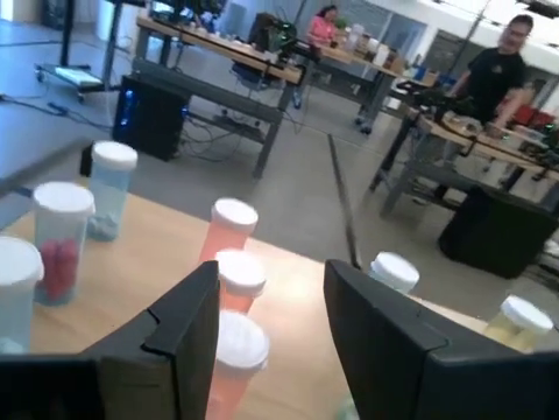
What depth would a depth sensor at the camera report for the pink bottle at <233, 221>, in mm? 210 mm
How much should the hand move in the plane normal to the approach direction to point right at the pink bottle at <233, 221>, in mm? 16 mm to the left, then 23 mm down
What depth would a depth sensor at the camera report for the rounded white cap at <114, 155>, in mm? 230 mm
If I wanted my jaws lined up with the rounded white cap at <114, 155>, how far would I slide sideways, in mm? 89 mm to the left
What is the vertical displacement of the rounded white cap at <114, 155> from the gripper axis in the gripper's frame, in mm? 6 mm up
